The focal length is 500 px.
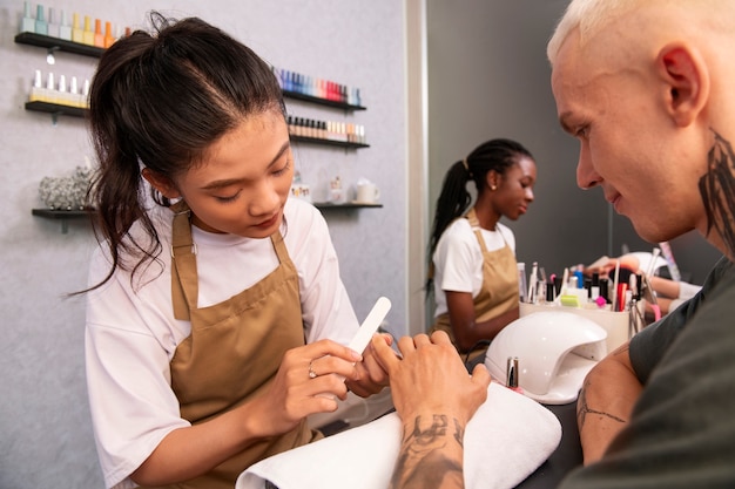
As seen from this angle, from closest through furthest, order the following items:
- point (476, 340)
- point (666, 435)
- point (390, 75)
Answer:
1. point (666, 435)
2. point (476, 340)
3. point (390, 75)

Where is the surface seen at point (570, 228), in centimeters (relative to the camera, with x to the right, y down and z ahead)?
(134, -11, 329)

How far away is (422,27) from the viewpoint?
3.14 m

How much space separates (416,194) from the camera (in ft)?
10.6

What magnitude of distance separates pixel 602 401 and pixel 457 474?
13.5 inches

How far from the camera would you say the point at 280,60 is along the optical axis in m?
2.50

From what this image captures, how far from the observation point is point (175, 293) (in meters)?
0.85

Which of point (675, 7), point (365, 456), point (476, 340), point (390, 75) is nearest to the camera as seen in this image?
point (675, 7)

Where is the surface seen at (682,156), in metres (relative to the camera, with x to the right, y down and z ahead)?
(0.31, -0.09, 0.48)

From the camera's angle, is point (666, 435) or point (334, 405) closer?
point (666, 435)

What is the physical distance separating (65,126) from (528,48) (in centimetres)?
267

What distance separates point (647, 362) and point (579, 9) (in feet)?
1.85

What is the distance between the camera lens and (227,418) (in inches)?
30.4

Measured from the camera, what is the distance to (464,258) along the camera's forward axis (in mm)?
1912

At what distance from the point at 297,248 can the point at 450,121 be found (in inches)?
94.1

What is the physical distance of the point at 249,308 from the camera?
0.92 metres

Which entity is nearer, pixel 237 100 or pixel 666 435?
pixel 666 435

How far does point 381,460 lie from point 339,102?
233cm

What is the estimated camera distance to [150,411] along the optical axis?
0.76 meters

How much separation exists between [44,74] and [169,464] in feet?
5.21

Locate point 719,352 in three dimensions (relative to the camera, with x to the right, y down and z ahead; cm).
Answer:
(22, 7, 31)

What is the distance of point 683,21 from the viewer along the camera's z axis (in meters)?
0.46
